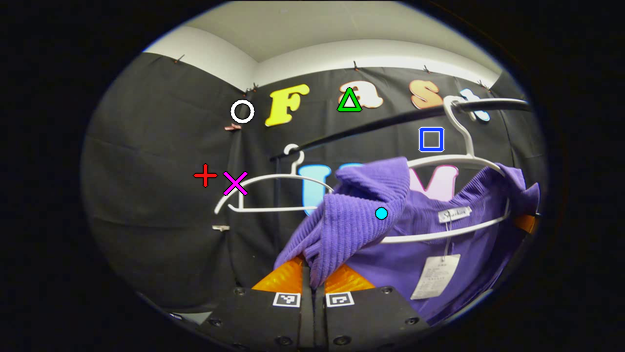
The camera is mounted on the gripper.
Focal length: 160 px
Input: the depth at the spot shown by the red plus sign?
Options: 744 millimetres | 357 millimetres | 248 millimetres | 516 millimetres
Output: 744 millimetres
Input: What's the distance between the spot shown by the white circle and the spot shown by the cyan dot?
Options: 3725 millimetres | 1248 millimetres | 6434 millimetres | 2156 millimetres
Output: 1248 millimetres
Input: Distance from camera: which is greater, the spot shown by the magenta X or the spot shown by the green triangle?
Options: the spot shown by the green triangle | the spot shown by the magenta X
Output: the spot shown by the magenta X
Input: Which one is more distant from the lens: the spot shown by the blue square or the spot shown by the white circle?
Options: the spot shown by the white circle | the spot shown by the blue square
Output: the spot shown by the white circle
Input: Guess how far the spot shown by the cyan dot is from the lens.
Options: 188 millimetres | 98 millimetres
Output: 98 millimetres
